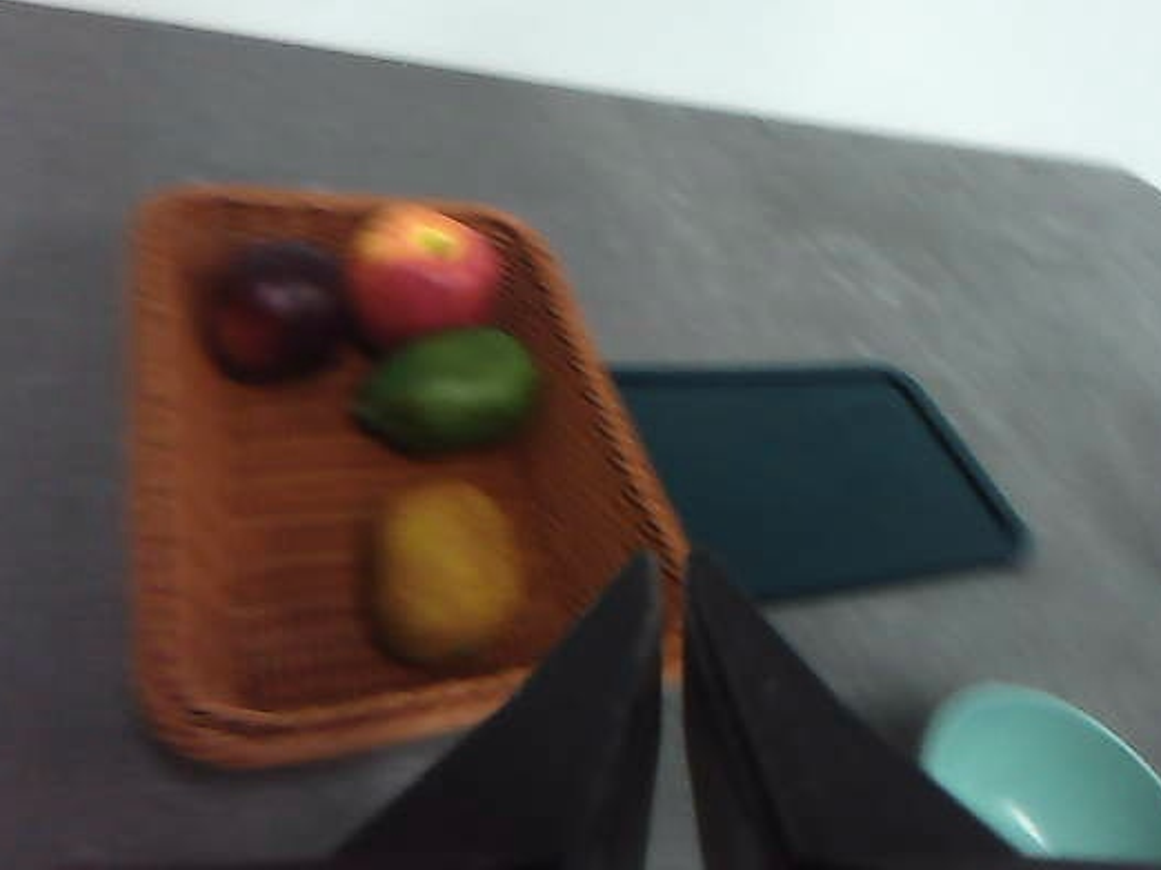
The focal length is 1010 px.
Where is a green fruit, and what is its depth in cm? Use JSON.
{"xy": [452, 386], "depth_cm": 44.1}
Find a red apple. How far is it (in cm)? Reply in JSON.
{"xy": [423, 270], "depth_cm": 46.7}
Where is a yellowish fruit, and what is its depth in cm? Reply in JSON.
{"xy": [450, 570], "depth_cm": 36.9}
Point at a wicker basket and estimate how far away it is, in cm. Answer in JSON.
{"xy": [214, 539], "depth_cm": 38.8}
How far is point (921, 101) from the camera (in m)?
1.012
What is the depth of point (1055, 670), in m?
0.518
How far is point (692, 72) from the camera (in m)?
0.895
